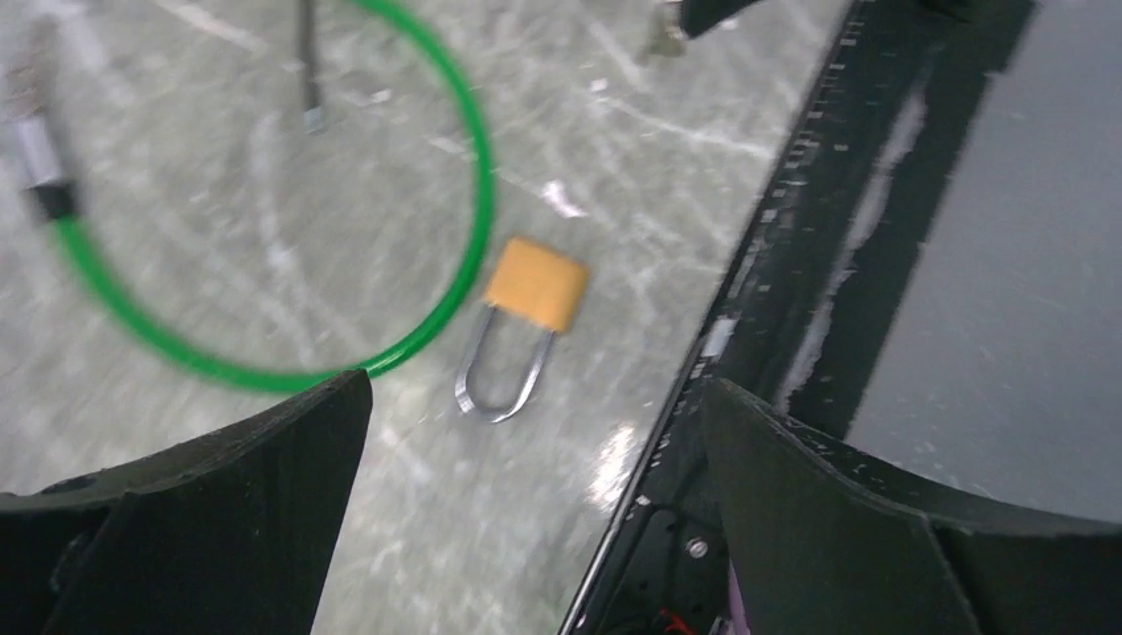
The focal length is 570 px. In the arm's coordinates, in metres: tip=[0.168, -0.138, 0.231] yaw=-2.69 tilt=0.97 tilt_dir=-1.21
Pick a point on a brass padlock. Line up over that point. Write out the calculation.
Brass padlock: at (535, 287)
Spot straight below the gripper: (509, 374)
Error right in the image ≈ 0.015 m
Error up in the image ≈ 0.055 m
Image right, in the arm's axes = (cos(yaw), sin(yaw)) = (cos(-2.69), sin(-2.69)) = (-0.900, -0.436)
Image up, in the arm's axes = (-sin(yaw), cos(yaw)) = (0.436, -0.900)
Move = error right × image right + error up × image up = 0.015 × (-0.900, -0.436) + 0.055 × (0.436, -0.900) = (0.010, -0.056) m
Goal = tip + move = (0.168, -0.138) + (0.010, -0.056) = (0.178, -0.194) m
Length of the move = √(0.010² + (-0.056)²) = 0.057 m
Lined up before the move (within 0.02 m)? 0.057 ≥ 0.02, so no
